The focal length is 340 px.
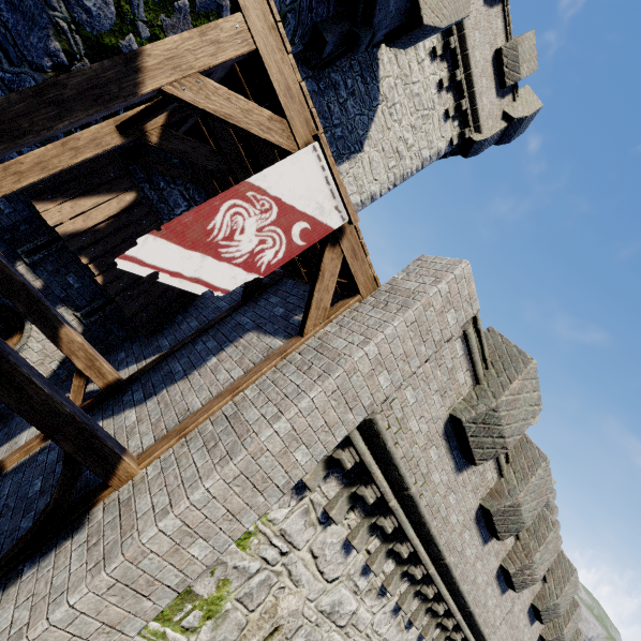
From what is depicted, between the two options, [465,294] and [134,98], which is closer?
[134,98]

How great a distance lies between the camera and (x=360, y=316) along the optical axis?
5174 mm

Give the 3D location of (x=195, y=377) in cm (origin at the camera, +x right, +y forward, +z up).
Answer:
(-208, 576, -95)

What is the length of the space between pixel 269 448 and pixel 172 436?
1470 millimetres

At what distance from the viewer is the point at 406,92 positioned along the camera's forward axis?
11.6m

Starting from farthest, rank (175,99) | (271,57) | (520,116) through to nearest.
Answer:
(520,116) → (271,57) → (175,99)

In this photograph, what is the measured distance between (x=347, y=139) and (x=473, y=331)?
26.2ft

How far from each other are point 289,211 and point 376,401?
9.34 ft

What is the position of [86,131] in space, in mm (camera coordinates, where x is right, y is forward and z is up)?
(-3646, 5332, 2952)

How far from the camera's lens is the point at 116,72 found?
330 centimetres

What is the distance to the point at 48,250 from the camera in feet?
24.7

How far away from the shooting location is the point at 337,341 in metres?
4.91

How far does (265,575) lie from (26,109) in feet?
21.0

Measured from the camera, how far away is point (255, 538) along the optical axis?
16.4 ft

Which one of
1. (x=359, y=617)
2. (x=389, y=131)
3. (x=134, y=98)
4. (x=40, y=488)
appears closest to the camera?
(x=134, y=98)

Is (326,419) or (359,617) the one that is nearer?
(326,419)

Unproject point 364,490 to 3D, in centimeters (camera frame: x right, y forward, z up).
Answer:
(71, 550, -270)

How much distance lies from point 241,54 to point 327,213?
79.0 inches

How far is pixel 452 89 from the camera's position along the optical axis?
12.6 m

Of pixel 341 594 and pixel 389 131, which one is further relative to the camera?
pixel 389 131

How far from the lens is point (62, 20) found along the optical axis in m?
4.75

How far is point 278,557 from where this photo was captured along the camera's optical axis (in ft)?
17.5

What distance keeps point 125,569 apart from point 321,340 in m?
3.37
